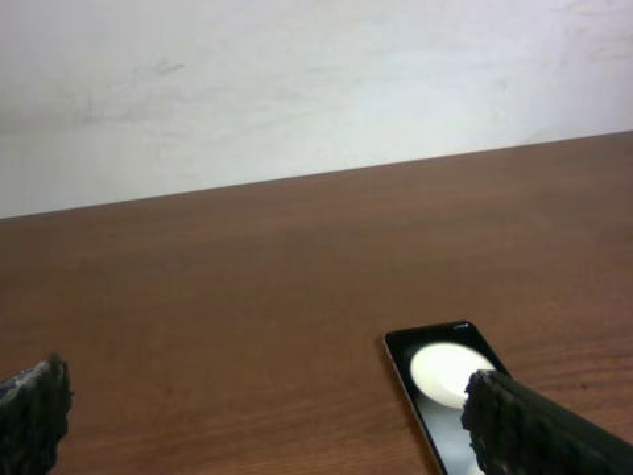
More than 72 cm between the camera and the spot at column 330, row 319? Answer yes or no.
no
Is the spot at column 227, row 413 nearer than 58 cm to the camera or not? Answer yes or no.
yes
What depth would a depth sensor at the camera report for the spot at column 499, row 275?
around 40.5 cm
Give me the depth of the spot at column 180, row 40.
around 50.3 cm
Nearer to camera: the spot at column 492, row 180, or the spot at column 96, row 42?
the spot at column 96, row 42
What's the z-distance of the spot at column 207, row 335 from the camera?
around 35.1 cm
